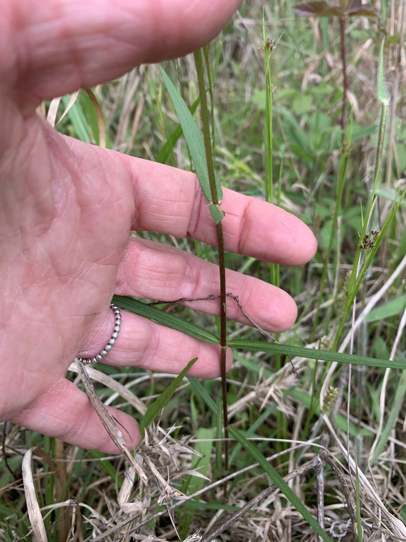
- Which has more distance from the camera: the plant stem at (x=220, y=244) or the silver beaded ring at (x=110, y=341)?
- The silver beaded ring is more distant.
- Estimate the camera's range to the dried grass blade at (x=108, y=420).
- It's roughly 17.8 cm from the lens.
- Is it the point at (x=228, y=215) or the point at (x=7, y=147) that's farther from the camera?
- I think the point at (x=228, y=215).
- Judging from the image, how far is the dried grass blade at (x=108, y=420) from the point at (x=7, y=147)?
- Just about 9.2 cm.
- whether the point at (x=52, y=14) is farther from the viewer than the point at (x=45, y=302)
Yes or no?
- no
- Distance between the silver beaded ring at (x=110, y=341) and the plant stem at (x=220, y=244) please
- ~6.0 cm
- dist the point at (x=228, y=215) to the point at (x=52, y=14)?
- Around 9.1 cm, point to point.
